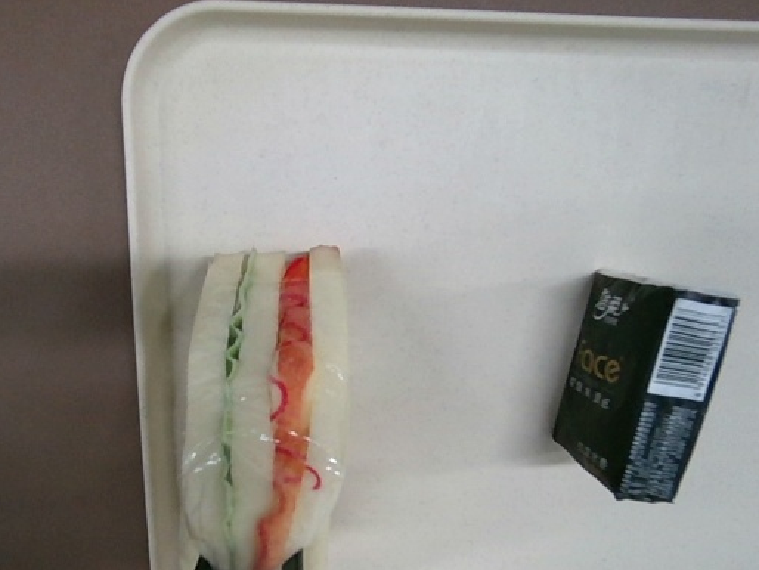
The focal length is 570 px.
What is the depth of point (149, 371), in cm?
22.9
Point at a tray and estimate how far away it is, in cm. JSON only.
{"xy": [443, 163], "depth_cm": 22.0}
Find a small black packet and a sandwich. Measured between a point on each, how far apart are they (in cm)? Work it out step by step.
Small black packet: pixel (646, 386), depth ≈ 18.7 cm
Sandwich: pixel (263, 414), depth ≈ 15.1 cm
Offset in the image plane ≈ 12.1 cm
Depth offset = 18.7 − 15.1 = 3.6 cm
Total distance = √(offset in the image plane² + depth offset²) = √(12.1² + 3.6²) = 12.6 cm
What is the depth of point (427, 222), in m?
0.225
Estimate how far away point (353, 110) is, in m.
0.214
